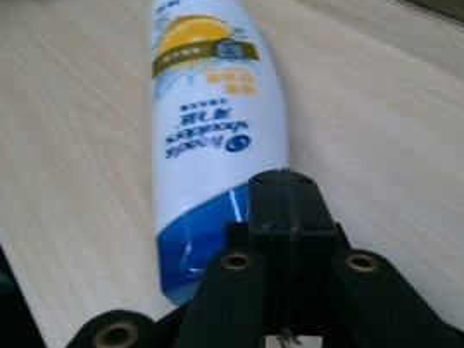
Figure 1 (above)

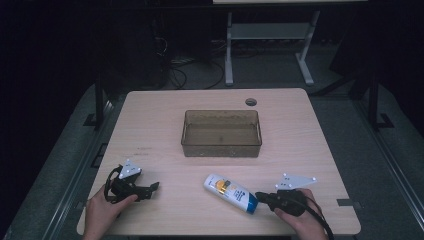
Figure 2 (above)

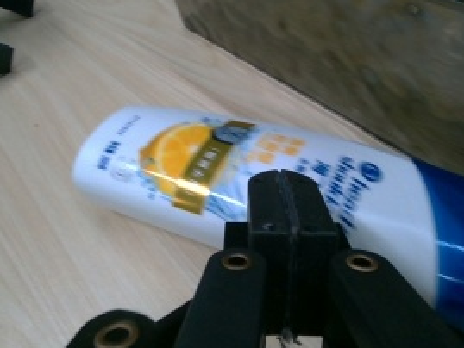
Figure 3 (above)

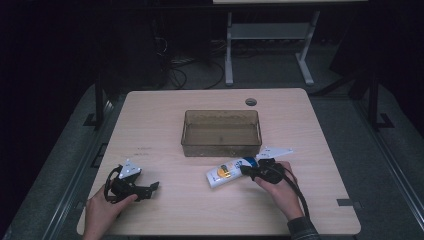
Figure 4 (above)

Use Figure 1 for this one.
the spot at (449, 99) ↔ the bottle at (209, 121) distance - 11.4 cm
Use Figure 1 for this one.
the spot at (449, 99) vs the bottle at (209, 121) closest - the bottle at (209, 121)
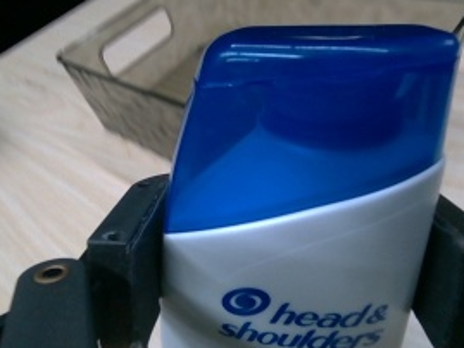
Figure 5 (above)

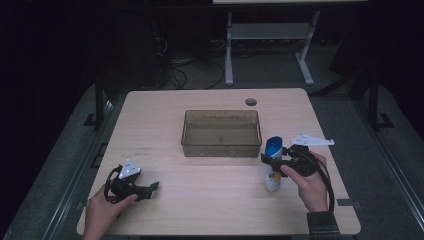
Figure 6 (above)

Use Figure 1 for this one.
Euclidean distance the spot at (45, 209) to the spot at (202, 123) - 9.7 cm
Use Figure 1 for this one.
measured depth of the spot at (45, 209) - 18.6 cm
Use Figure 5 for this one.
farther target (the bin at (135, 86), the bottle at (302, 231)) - the bin
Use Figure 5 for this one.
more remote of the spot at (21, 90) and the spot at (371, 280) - the spot at (21, 90)
